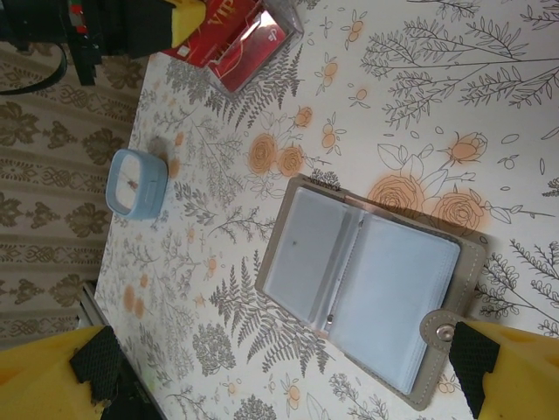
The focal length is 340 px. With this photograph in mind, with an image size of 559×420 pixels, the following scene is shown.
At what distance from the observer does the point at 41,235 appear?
1.942ft

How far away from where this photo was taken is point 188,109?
44.8cm

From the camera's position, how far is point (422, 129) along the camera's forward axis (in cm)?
22.0

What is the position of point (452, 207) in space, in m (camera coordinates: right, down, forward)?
(0.101, -0.001, 0.201)

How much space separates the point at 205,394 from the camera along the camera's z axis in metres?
0.346

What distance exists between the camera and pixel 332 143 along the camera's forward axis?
0.271 m

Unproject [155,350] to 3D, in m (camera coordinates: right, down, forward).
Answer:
(-0.162, 0.179, 0.431)

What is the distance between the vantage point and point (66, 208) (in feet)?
1.991

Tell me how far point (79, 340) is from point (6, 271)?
650 millimetres

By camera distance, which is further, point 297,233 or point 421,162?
point 297,233

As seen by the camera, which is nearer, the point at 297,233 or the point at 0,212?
the point at 297,233

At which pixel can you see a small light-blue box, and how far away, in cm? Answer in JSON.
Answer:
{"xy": [135, 183], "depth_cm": 45.1}

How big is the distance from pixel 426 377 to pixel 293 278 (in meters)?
0.113

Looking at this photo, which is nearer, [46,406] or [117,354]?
[46,406]

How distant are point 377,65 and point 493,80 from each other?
0.269 ft

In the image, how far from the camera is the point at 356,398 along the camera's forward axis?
229 mm

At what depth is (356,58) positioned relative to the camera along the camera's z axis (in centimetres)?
26.4

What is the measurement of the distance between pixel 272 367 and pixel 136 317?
0.911ft
